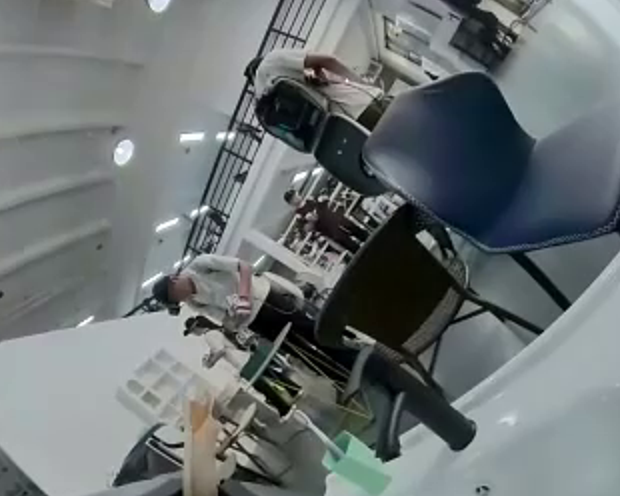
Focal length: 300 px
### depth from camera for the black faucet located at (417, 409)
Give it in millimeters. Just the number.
339

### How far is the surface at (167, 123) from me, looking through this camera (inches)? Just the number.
223.0

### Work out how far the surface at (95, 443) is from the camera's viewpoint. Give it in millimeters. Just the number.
2072

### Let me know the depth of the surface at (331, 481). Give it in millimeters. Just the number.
494

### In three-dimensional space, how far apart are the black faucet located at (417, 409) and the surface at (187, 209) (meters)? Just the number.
6.843

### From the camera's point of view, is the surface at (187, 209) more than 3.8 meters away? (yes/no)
yes

